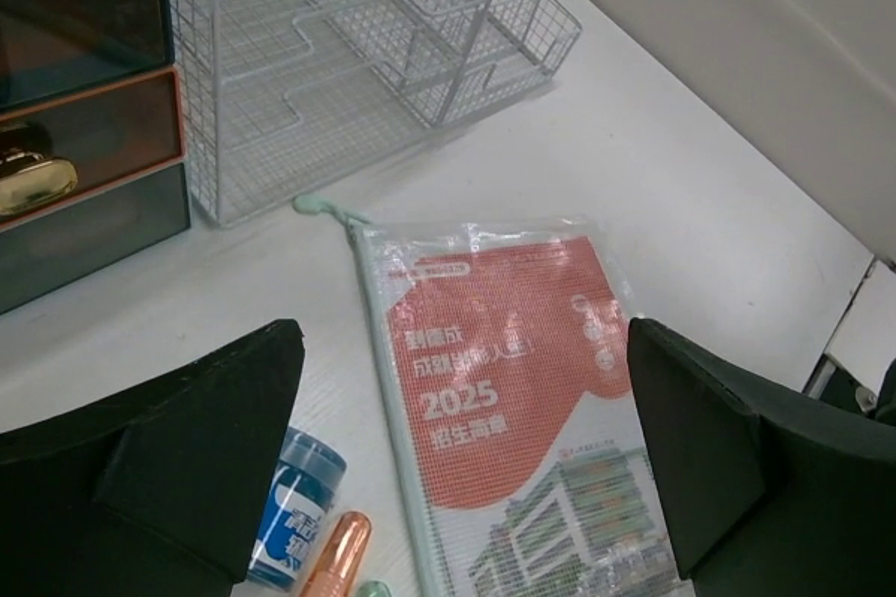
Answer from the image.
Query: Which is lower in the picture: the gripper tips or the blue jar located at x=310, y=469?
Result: The blue jar located at x=310, y=469
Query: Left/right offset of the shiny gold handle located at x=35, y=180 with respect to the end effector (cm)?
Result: left by 20.6
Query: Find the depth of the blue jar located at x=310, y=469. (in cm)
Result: 31.6
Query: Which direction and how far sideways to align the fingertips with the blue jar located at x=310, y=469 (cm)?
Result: left by 8.8
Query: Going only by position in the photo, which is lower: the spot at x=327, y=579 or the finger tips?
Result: The spot at x=327, y=579
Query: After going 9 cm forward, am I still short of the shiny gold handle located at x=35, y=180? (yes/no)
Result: Yes
